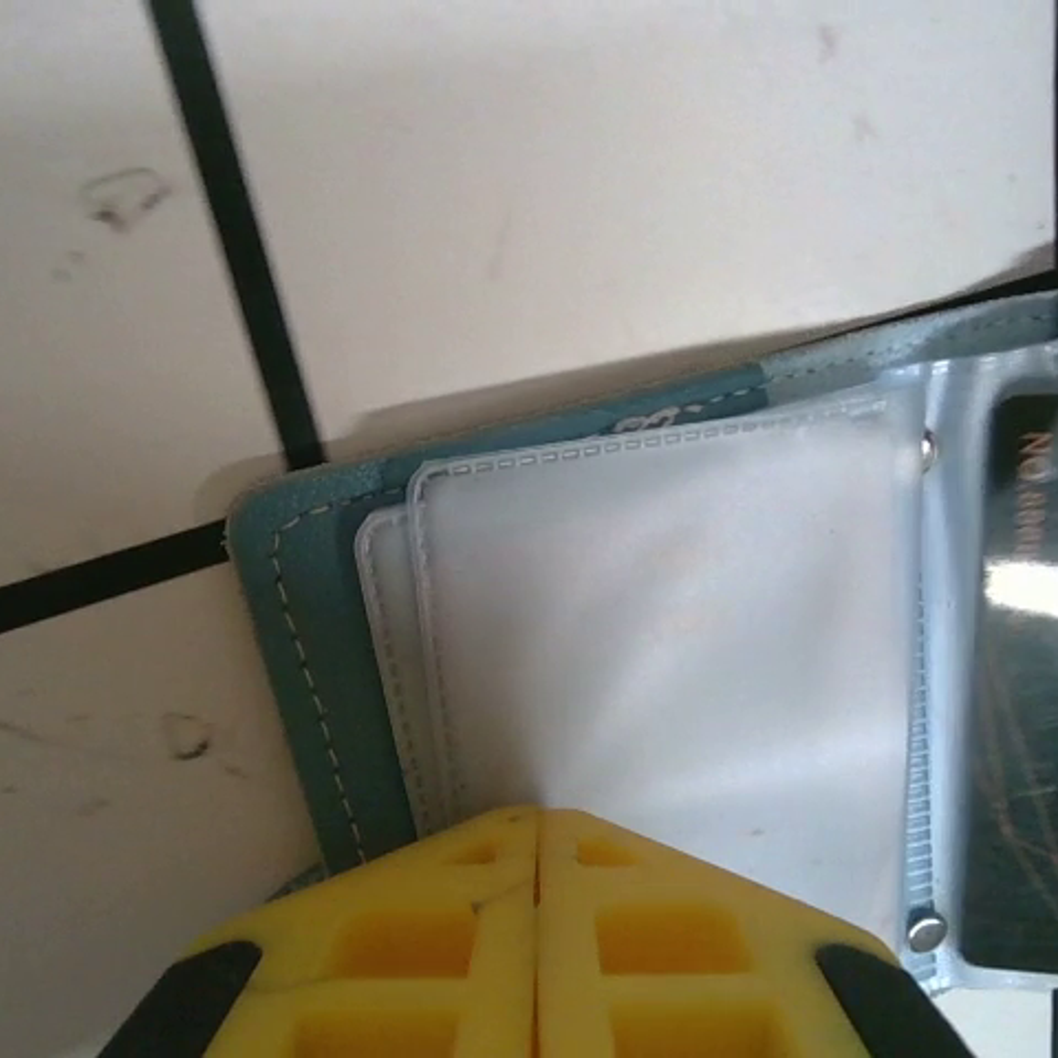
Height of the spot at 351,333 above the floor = 0 millimetres.
